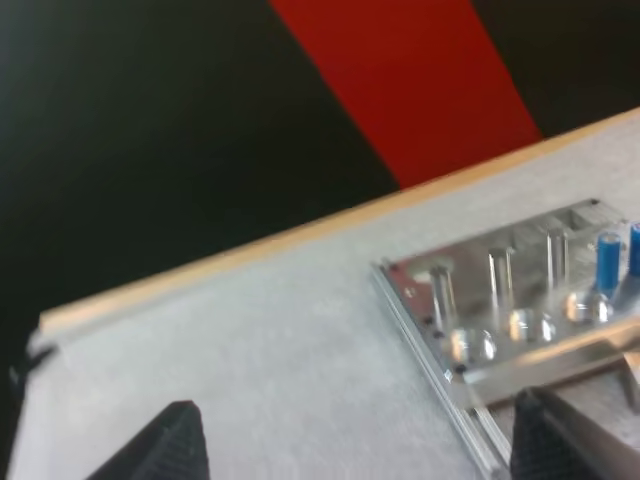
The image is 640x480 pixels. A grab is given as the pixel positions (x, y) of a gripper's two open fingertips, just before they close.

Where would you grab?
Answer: [[583, 265], [634, 267]]

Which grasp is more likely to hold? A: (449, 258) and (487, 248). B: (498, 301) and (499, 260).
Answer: B

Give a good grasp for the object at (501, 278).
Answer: [[465, 282], [538, 277]]

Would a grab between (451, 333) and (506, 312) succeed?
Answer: No

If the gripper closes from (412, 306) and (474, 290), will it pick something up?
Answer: Yes

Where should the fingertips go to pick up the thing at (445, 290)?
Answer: [[426, 304], [460, 291]]

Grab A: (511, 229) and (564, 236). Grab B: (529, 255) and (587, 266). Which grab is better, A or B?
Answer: B

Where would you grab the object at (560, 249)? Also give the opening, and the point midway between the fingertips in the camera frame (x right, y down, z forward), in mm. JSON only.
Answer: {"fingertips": [[534, 261], [579, 260]], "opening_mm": 37, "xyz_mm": [202, 9, 551]}

